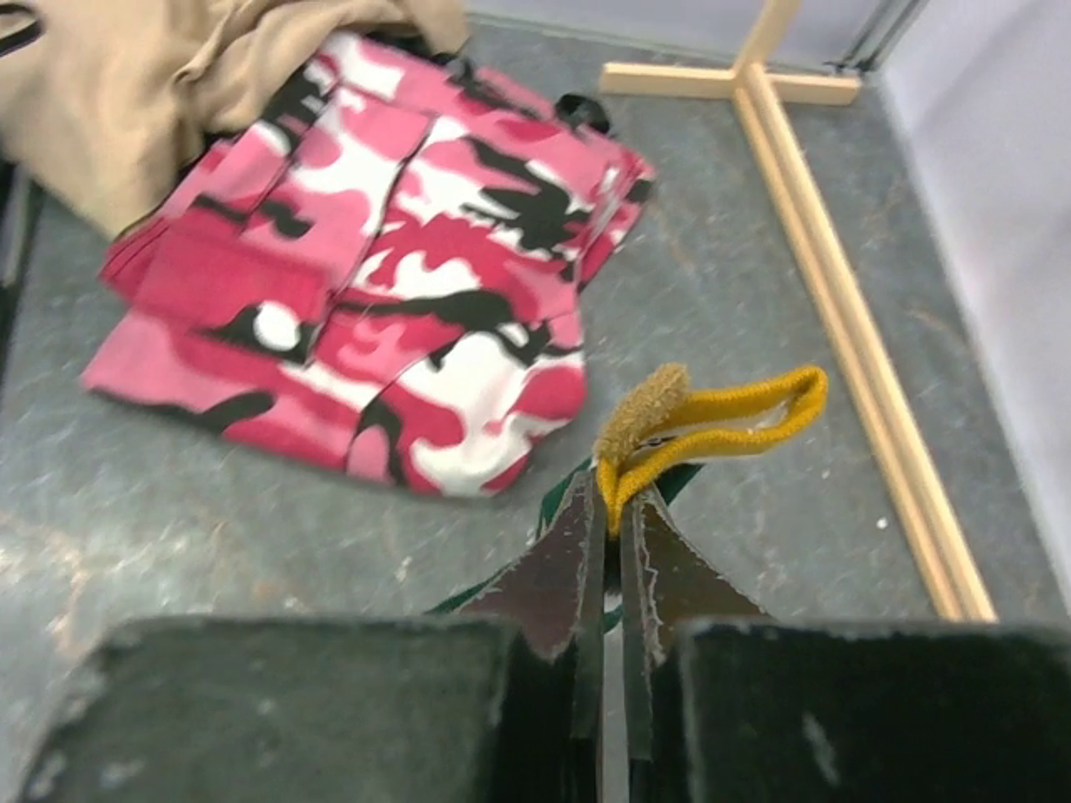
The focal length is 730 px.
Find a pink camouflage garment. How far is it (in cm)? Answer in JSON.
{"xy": [358, 266], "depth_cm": 45.5}
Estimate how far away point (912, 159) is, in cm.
72.9
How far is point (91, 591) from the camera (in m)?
0.371
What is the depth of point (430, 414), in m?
0.426
